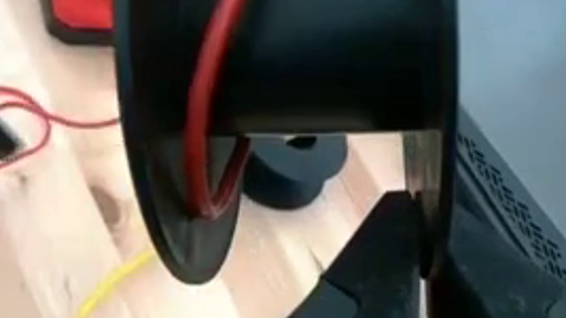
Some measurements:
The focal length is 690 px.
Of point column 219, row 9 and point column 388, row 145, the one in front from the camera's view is point column 219, row 9.
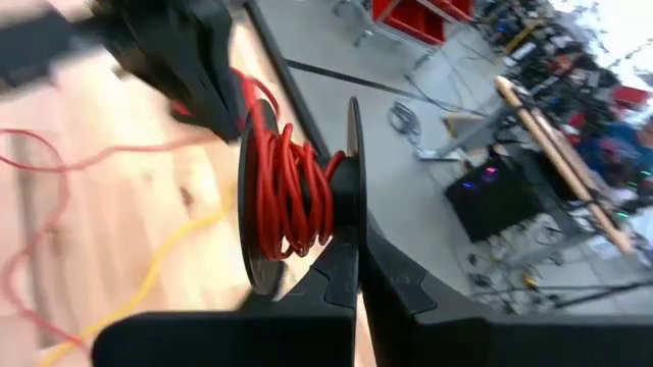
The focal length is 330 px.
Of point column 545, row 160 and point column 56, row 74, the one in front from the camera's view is point column 56, row 74.
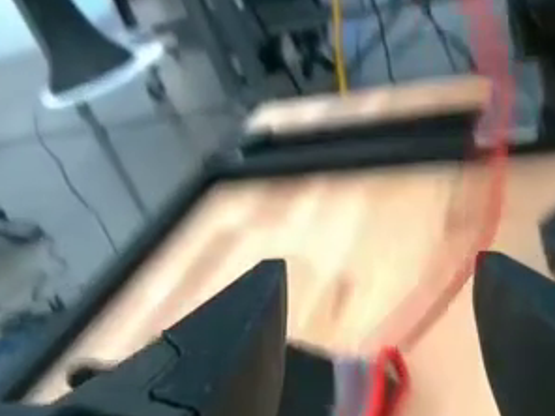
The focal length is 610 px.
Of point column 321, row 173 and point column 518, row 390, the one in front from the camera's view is point column 518, row 390.
